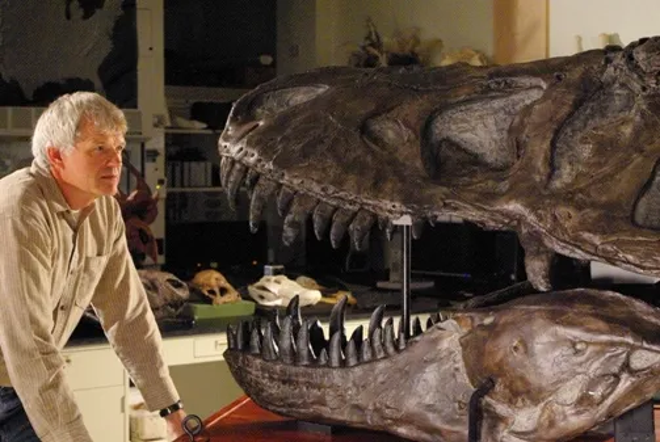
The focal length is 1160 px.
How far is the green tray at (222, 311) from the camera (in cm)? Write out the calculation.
Edges: (191, 311), (255, 307)
Actual span ≈ 22.8 cm
Span in the image = √((255 - 191)² + (311 - 307)²) = 64 px
Depth = focal length · actual span / span in the image = 1160 · 22.8 / 64 = 413.2 cm
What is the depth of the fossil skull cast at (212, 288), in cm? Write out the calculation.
Edges: (198, 272), (235, 302)
Actual span ≈ 17.5 cm
Span in the image = √((235 - 198)² + (302 - 272)²) = 48 px
Depth = focal length · actual span / span in the image = 1160 · 17.5 / 48 = 422.9 cm
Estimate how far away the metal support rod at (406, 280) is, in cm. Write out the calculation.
Edges: (406, 224), (405, 336)
Actual span ≈ 18.9 cm
Span in the image = √((406 - 405)² + (336 - 224)²) = 112 px
Depth = focal length · actual span / span in the image = 1160 · 18.9 / 112 = 195.8 cm
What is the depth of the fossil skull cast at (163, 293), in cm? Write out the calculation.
Edges: (145, 291), (190, 291)
Actual span ≈ 15.5 cm
Span in the image = 190 - 145 = 45 px
Depth = focal length · actual span / span in the image = 1160 · 15.5 / 45 = 399.6 cm
